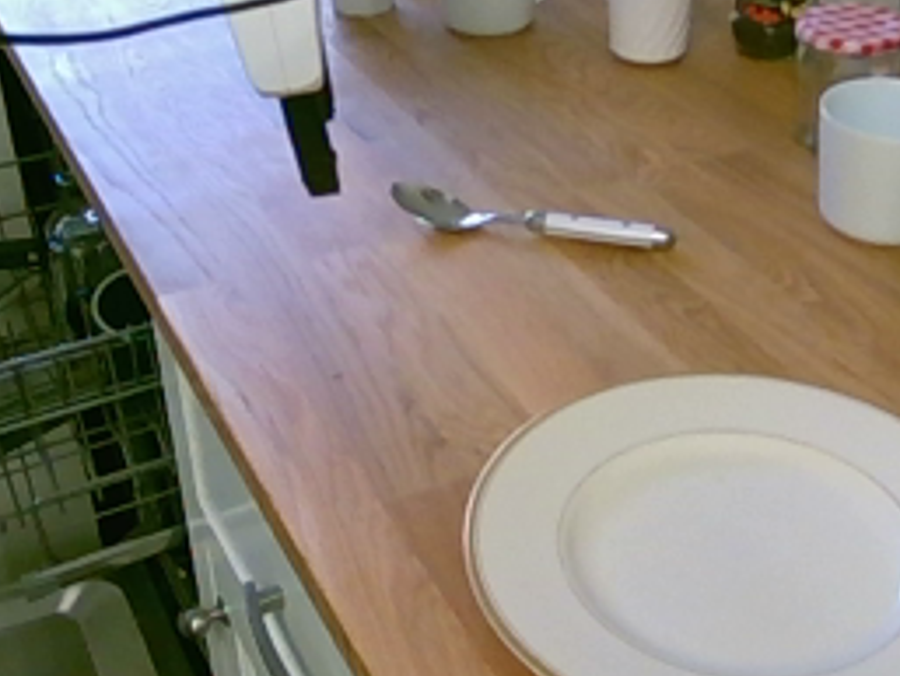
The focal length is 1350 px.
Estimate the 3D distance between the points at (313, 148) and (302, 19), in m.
0.112
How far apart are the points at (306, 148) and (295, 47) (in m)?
0.099
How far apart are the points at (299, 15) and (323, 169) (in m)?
0.130
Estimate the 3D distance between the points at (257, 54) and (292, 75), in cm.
2.0
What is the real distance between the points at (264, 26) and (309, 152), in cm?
11.2
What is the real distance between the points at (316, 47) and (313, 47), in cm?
0.2
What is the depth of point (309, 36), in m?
0.681
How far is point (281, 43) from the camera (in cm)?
68.1
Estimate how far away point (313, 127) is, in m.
0.762
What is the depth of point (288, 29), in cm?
67.8
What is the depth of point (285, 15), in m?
0.674
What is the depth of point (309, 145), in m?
0.772
